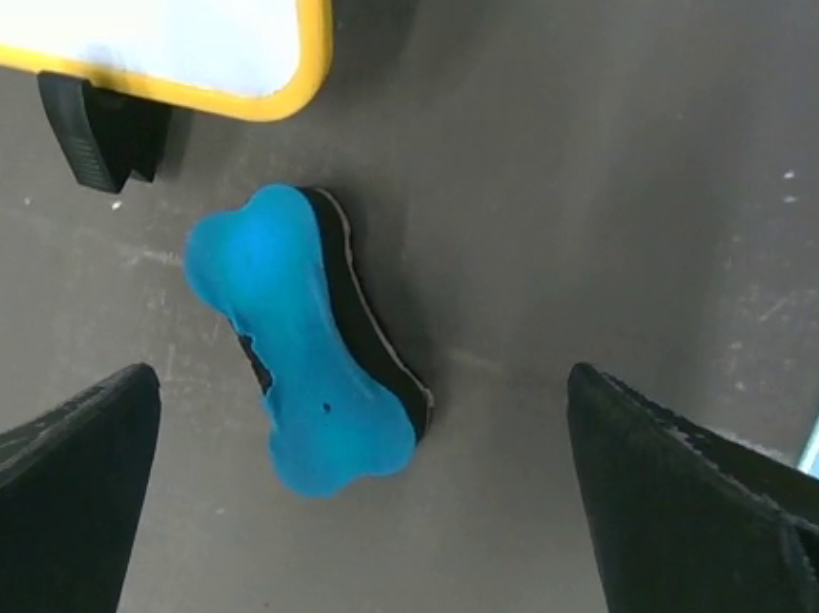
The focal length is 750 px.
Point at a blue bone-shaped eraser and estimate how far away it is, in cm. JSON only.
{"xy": [301, 368], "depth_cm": 17.7}
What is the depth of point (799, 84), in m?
0.162
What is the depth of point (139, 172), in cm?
19.3
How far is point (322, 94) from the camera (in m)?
0.191
